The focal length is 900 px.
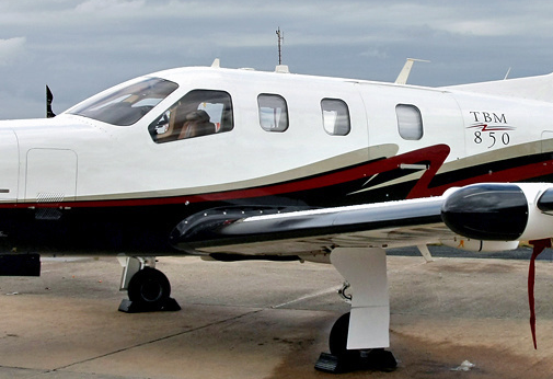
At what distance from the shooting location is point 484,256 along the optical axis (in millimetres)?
16203

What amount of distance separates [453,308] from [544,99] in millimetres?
2796

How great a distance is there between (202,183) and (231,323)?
244 centimetres

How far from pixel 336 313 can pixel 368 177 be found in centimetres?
234

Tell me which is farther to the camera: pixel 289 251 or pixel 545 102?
pixel 545 102

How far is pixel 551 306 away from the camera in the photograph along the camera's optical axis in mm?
10833

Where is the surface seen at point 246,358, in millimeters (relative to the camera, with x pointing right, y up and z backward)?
(-268, -1557, -8305)

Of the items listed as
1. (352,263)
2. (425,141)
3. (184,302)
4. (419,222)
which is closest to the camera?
(419,222)

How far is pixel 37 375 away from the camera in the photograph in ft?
25.2

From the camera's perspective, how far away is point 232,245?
762 centimetres

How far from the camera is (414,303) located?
1118cm

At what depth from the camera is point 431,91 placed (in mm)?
9600

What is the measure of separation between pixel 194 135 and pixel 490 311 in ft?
14.7

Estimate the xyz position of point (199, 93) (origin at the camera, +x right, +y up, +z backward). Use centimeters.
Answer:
(-70, 89, -826)

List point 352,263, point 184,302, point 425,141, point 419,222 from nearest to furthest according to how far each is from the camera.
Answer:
1. point 419,222
2. point 352,263
3. point 425,141
4. point 184,302

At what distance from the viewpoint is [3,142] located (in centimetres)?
779

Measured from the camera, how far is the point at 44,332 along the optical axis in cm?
962

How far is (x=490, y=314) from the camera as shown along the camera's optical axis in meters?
10.3

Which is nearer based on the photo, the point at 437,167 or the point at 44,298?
the point at 437,167

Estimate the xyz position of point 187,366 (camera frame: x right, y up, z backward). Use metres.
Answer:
(-0.78, -1.56, -7.99)

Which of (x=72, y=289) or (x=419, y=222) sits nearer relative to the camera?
(x=419, y=222)

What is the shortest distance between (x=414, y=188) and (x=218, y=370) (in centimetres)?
280

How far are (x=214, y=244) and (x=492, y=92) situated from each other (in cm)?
462
